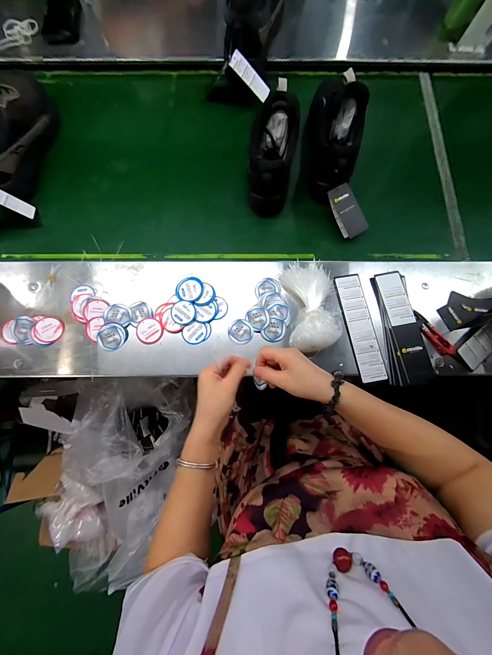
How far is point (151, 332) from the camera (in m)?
0.467
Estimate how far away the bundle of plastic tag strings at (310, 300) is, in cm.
46.5
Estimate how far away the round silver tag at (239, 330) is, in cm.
47.5
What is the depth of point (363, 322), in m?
0.468
